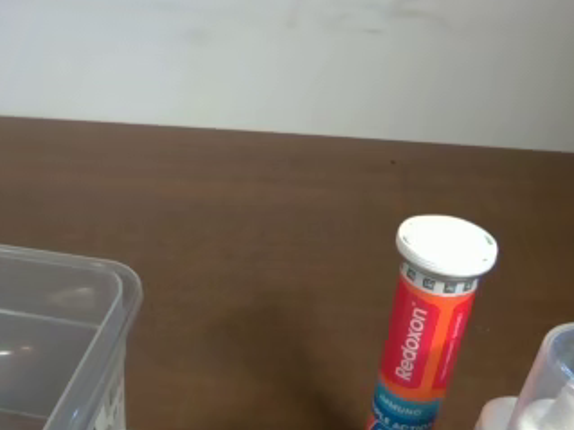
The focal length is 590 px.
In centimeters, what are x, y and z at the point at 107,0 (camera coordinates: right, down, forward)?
(-17.5, -20.8, 55.5)

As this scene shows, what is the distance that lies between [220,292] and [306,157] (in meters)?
0.223

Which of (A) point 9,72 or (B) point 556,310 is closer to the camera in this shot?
(B) point 556,310

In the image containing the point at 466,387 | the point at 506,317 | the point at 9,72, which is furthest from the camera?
the point at 9,72

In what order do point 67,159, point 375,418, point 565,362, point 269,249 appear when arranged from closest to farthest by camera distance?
point 565,362 < point 375,418 < point 269,249 < point 67,159

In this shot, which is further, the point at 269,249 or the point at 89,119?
the point at 89,119

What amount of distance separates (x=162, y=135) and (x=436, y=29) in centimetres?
29.1

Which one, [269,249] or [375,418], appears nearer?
[375,418]

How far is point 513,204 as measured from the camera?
1.711 feet

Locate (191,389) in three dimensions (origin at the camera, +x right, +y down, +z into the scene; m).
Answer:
(-0.052, 0.094, 0.316)

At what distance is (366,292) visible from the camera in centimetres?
40.0

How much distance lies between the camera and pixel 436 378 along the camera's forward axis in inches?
8.75

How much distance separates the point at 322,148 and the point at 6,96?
13.32 inches

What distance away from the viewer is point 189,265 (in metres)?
0.413

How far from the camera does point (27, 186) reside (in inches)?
19.39

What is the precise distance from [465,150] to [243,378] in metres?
0.392

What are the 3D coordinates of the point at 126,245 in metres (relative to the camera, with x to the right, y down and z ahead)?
(-0.118, 0.022, 0.427)

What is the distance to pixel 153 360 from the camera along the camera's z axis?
33.2 centimetres

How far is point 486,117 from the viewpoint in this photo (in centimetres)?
61.0

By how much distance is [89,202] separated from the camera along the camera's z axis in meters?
0.476

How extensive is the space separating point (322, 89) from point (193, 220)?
0.221 metres

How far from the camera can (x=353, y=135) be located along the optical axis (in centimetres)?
62.4

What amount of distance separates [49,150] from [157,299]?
0.256 m
